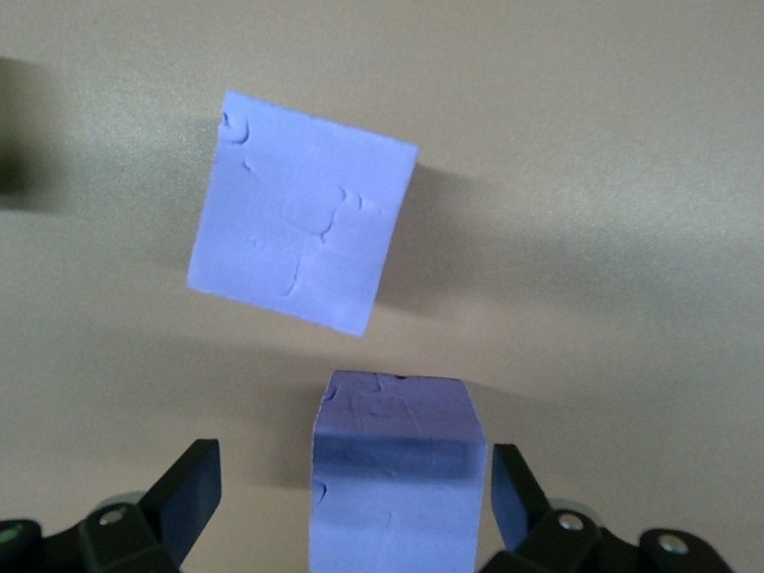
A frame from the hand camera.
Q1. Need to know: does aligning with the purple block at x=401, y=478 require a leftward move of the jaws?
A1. no

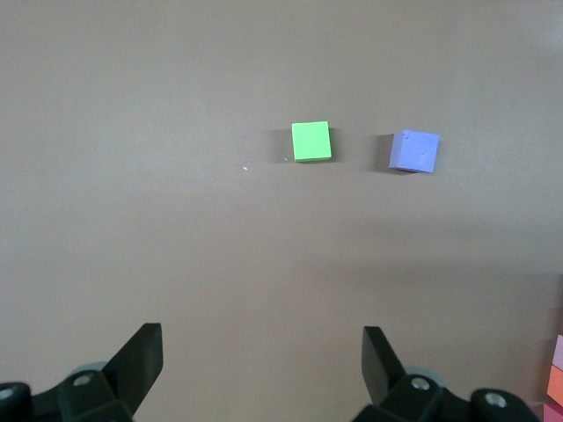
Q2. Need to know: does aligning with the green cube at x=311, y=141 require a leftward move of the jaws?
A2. no

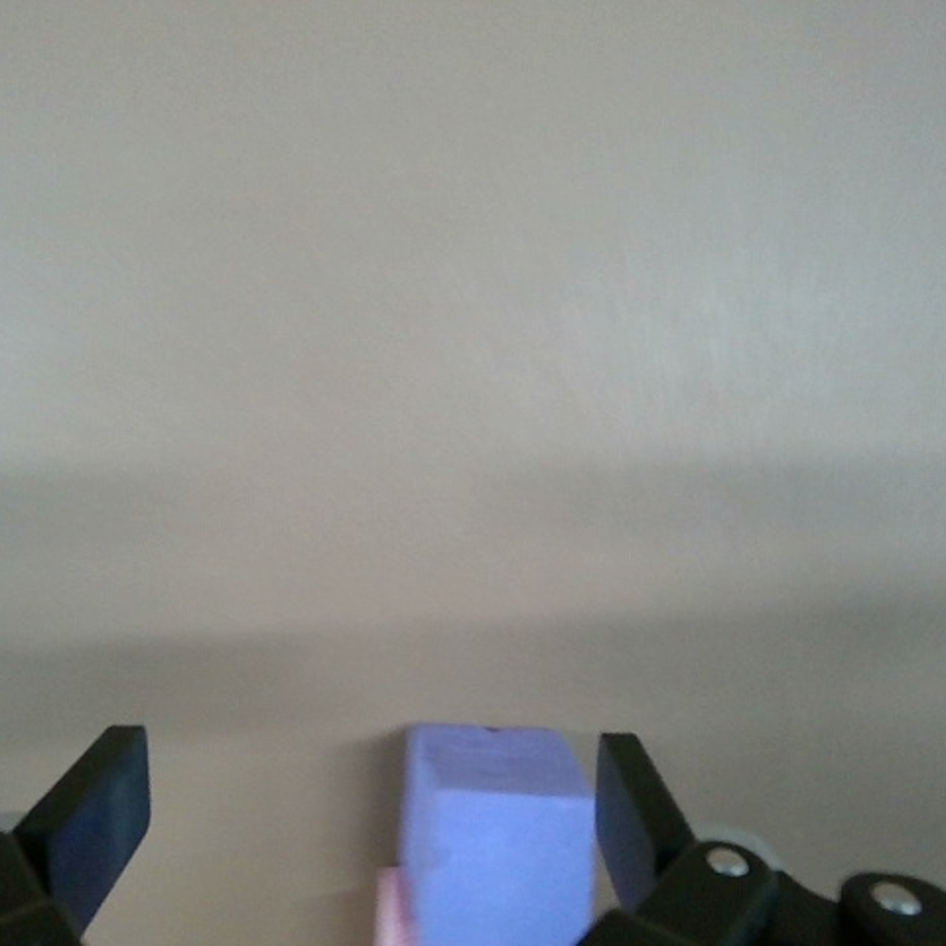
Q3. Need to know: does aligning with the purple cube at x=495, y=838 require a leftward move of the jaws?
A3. no

